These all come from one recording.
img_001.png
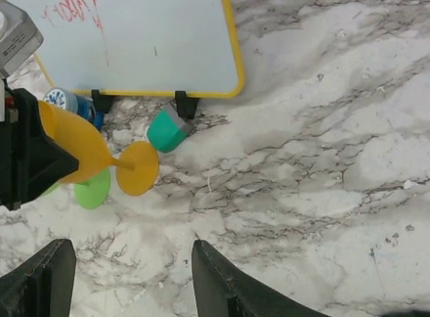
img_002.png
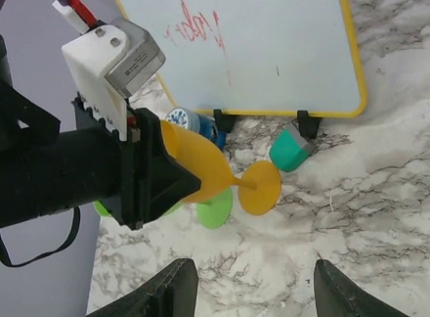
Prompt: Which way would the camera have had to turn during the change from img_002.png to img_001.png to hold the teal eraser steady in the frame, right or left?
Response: left

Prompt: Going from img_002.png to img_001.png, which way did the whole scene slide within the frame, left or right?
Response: left

